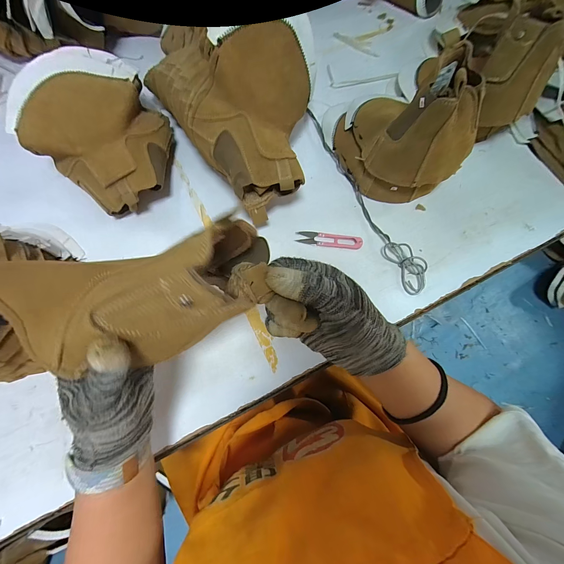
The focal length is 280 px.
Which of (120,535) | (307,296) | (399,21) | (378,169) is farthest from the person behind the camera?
(399,21)

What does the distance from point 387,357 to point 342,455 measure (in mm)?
112

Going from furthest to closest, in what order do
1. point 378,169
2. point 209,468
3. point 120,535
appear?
1. point 209,468
2. point 378,169
3. point 120,535

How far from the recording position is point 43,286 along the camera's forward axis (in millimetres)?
191

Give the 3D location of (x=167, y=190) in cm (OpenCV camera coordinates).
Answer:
(-19.6, -15.7, 48.4)

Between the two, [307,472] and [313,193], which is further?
[313,193]

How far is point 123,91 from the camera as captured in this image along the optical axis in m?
0.423

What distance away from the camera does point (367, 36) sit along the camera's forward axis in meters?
0.661

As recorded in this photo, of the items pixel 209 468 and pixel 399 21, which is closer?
pixel 209 468

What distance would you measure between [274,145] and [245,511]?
42.2 centimetres

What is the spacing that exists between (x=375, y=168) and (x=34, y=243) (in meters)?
0.493

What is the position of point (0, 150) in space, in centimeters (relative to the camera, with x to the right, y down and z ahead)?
(-52.7, -24.6, 52.8)

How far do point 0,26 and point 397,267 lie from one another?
87.6cm

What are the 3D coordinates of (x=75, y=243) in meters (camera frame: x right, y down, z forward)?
(-0.325, -0.061, 0.444)

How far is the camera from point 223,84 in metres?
0.370

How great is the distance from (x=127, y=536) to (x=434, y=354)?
1252 millimetres

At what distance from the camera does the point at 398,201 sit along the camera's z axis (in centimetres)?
46.4

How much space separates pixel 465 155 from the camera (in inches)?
16.05

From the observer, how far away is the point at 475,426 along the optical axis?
0.900 feet

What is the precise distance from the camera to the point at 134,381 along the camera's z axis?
0.230 metres

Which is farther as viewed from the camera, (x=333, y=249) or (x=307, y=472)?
(x=333, y=249)

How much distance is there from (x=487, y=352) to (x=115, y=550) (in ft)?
4.468

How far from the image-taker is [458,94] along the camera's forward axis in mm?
313
